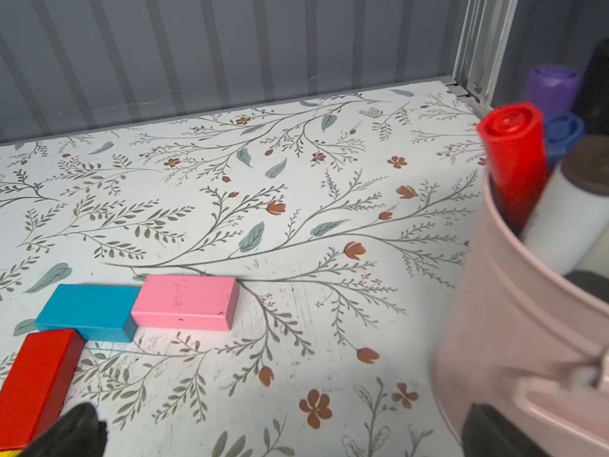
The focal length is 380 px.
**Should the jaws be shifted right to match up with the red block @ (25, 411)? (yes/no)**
No.

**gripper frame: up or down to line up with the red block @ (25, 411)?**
Move down.

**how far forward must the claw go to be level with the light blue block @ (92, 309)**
About 12.0 centimeters.

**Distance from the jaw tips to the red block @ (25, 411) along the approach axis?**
Something like 6.4 centimeters.

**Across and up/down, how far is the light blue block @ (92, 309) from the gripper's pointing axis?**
Go 12.2 centimeters left and 6.7 centimeters down.

